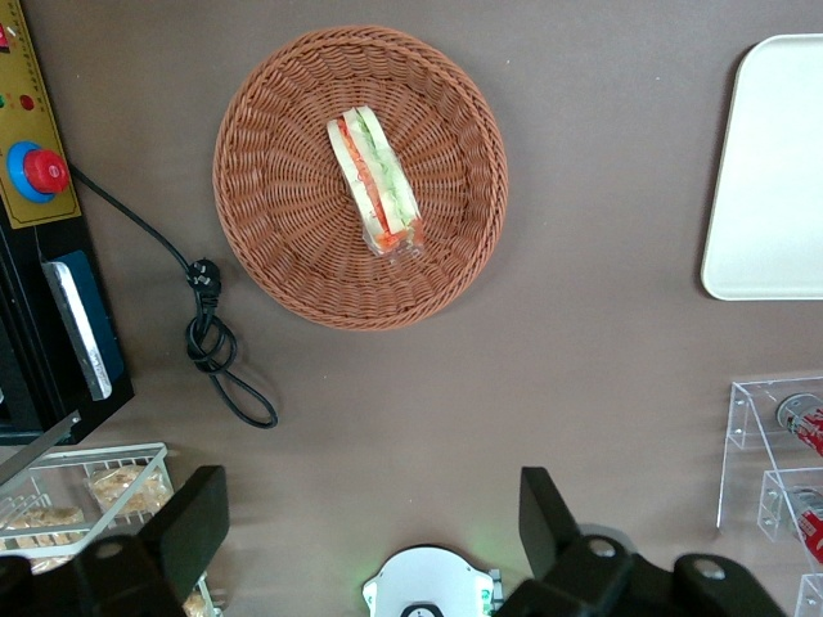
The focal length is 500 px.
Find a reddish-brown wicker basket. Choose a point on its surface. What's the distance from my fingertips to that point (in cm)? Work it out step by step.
Where the fingertips would meet: pixel (377, 475), depth: about 16.3 cm
Reddish-brown wicker basket: pixel (289, 219), depth: about 55.1 cm
Ahead = object depth - fingertip depth = 55.1 - 16.3 = 38.8 cm
Right of the fingertips: about -12.6 cm
Down from the fingertips: about -15.9 cm
Total distance = sqrt(ahead^2 + right^2 + down^2) = sqrt(38.8^2 + (-12.6)^2 + (-15.9)^2) = 43.8 cm
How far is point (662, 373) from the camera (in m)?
0.606
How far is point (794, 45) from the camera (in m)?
0.483
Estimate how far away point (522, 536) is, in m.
0.143
